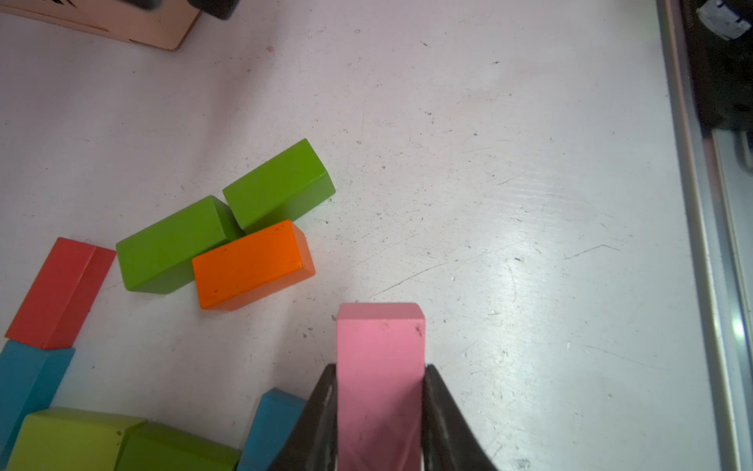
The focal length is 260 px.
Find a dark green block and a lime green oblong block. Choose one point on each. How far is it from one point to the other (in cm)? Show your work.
Dark green block: pixel (275, 193), depth ~ 15.8 cm
Lime green oblong block: pixel (160, 448), depth ~ 13.6 cm
Offset in the image plane ~ 13.6 cm
Depth offset = 15.8 - 13.6 = 2.2 cm
Straight-line distance = sqrt(offset in the image plane**2 + depth offset**2) = sqrt(13.6**2 + 2.2**2) = 13.8 cm
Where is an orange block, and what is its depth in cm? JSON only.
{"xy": [265, 262], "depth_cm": 14.8}
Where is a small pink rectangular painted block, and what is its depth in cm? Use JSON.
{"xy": [380, 331], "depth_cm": 8.4}
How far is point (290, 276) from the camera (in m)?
0.152
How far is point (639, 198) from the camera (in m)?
0.179
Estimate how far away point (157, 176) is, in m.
0.197
